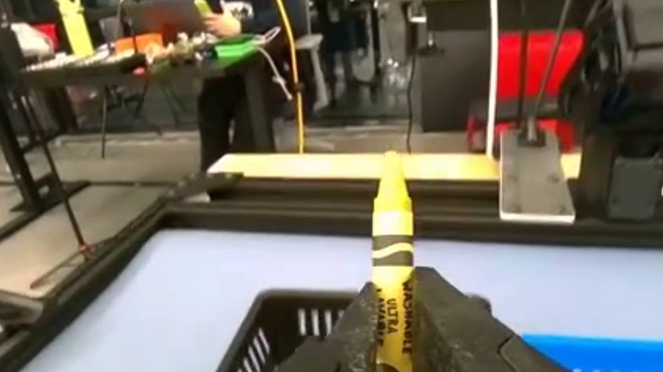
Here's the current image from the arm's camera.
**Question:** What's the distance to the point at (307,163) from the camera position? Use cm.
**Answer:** 54.2 centimetres.

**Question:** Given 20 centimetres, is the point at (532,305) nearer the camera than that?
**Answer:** No.

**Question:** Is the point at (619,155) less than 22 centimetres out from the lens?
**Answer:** No.

